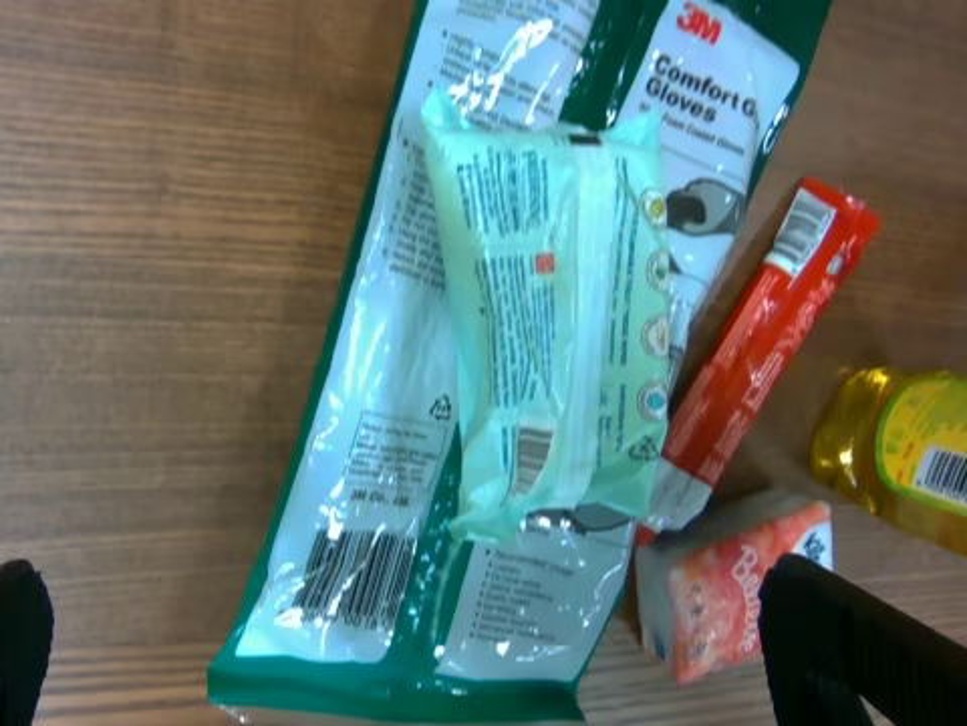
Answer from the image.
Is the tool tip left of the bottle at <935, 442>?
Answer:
Yes
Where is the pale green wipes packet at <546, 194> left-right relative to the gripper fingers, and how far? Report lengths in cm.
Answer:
For the pale green wipes packet at <546, 194>: 3.5 cm right.
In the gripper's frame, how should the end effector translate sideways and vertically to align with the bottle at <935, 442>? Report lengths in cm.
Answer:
To line the gripper up with the bottle at <935, 442> in its own frame, it should move 18.6 cm right and 5.6 cm down.
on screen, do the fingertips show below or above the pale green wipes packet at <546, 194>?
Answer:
The fingertips appear below the pale green wipes packet at <546, 194> in the shot.
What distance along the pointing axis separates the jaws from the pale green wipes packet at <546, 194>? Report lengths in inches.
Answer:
It's 4.3 in.
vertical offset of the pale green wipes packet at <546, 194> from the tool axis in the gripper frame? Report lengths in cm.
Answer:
In the gripper's own frame, the vertical correction needed to align with the pale green wipes packet at <546, 194> is 3.5 cm up.
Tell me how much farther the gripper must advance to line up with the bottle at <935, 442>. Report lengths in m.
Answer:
0.127 m.
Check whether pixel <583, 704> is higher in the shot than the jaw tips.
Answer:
No.
